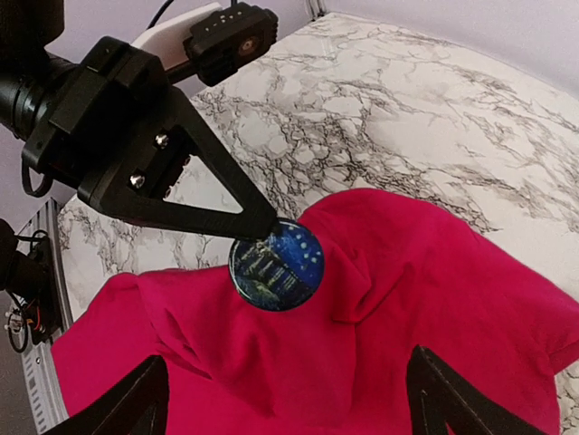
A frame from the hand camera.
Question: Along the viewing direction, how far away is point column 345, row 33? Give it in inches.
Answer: 19.9 inches

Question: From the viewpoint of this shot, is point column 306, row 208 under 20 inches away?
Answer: Yep

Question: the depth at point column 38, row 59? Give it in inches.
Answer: 4.8 inches

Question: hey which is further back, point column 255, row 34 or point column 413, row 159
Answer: Point column 413, row 159

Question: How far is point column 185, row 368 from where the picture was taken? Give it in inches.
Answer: 10.0 inches

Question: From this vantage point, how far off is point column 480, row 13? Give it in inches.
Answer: 13.6 inches

